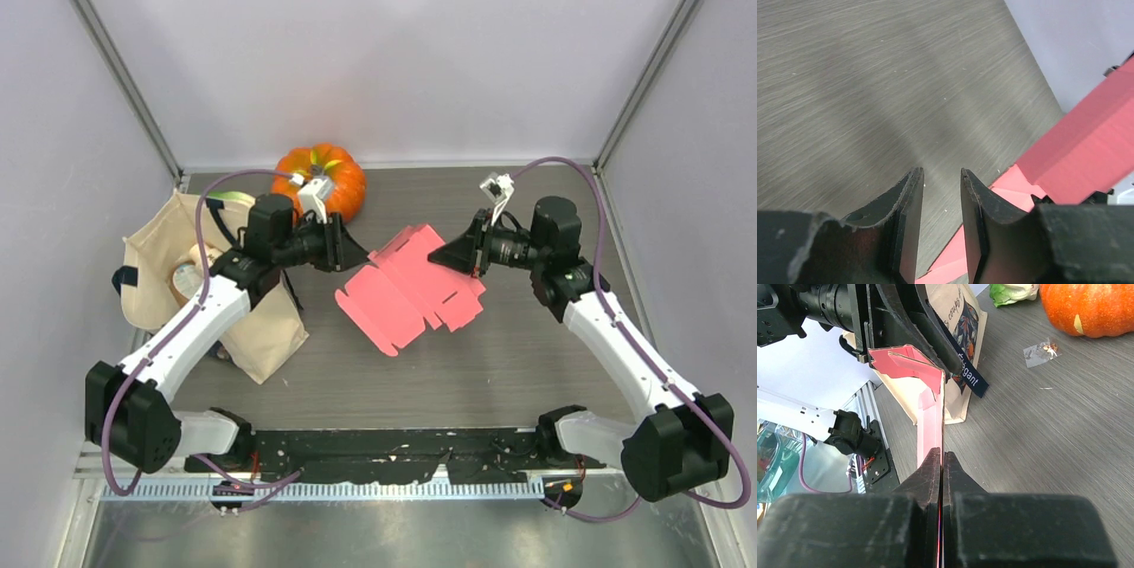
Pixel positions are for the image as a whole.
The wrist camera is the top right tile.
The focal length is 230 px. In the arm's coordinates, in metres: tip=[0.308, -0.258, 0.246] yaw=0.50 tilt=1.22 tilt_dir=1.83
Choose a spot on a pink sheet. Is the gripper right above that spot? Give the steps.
Pink sheet: pixel (1087, 148)
Spot straight below the gripper: (856, 191)
Error right in the picture ≈ 0.043 m
Error up in the picture ≈ 0.005 m
Picture right, in the arm's axes = (cos(yaw), sin(yaw)) = (cos(0.50), sin(0.50)) = (0.878, 0.479)
Picture up, in the arm's axes = (-sin(yaw), cos(yaw)) = (-0.479, 0.878)
Move = error right × picture right + error up × picture up = 0.043 × (0.878, 0.479) + 0.005 × (-0.479, 0.878) = (0.035, 0.025) m
New position = tip + move = (0.308, -0.258) + (0.035, 0.025) = (0.343, -0.233) m
Distance to move = √(0.035² + 0.025²) = 0.043 m
Lined up (within 0.02 m)? 0.043 ≥ 0.02, so no
